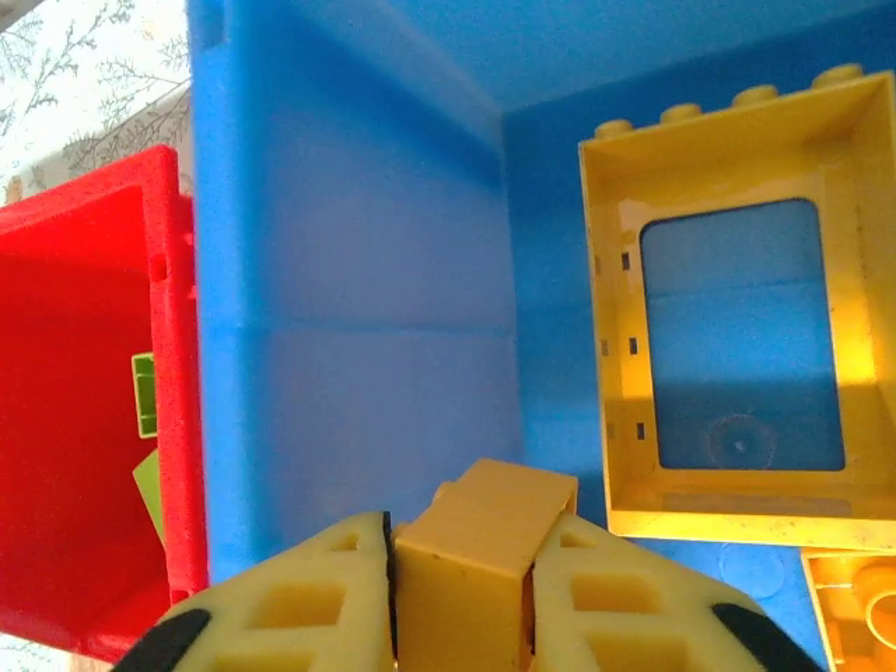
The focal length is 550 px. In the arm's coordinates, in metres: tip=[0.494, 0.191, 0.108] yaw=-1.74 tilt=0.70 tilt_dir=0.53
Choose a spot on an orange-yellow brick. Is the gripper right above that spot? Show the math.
Orange-yellow brick: at (483, 560)
Where the gripper would land: (459, 543)
Offset right in the picture ≈ 0.012 m
Offset up in the picture ≈ 0.003 m
Picture right, in the arm's axes = (cos(yaw), sin(yaw)) = (cos(-1.74), sin(-1.74)) = (-0.168, -0.986)
Picture up, in the arm's axes = (-sin(yaw), cos(yaw)) = (0.986, -0.168)
Move = offset right × picture right + offset up × picture up = 0.012 × (-0.168, -0.986) + 0.003 × (0.986, -0.168) = (0.001, -0.012) m
Goal = tip + move = (0.494, 0.191) + (0.001, -0.012) = (0.495, 0.179) m
Length of the move = √(0.001² + (-0.012)²) = 0.012 m
Lined up (within 0.02 m)? 0.012 < 0.02, so yes
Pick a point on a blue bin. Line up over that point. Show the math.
Blue bin: at (350, 279)
Where the gripper would land: (459, 543)
Offset right in the picture ≈ -0.024 m
Offset up in the picture ≈ 0.048 m
Picture right, in the arm's axes = (cos(yaw), sin(yaw)) = (cos(-1.74), sin(-1.74)) = (-0.168, -0.986)
Picture up, in the arm's axes = (-sin(yaw), cos(yaw)) = (0.986, -0.168)
Move = offset right × picture right + offset up × picture up = -0.024 × (-0.168, -0.986) + 0.048 × (0.986, -0.168) = (0.051, 0.016) m
Goal = tip + move = (0.494, 0.191) + (0.051, 0.016) = (0.545, 0.207) m
Length of the move = √(0.051² + 0.016²) = 0.053 m
Lined up to begin with (within 0.02 m)? 0.053 ≥ 0.02, so no
